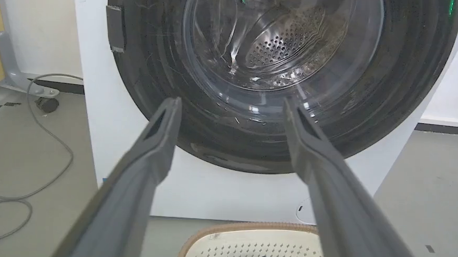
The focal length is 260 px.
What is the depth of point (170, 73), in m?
0.402
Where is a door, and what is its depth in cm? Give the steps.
Pixel: (418, 38)
Edge pixels: (109, 40), (454, 40)
Apparent size = 454 − 109 = 345 px
True size ≈ 48.5 cm
Distance from the camera = focal length × true size ÷ apparent size = 260 × 48.5 ÷ 345 = 36.6 cm
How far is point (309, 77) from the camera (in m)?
0.491
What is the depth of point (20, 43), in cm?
90.0
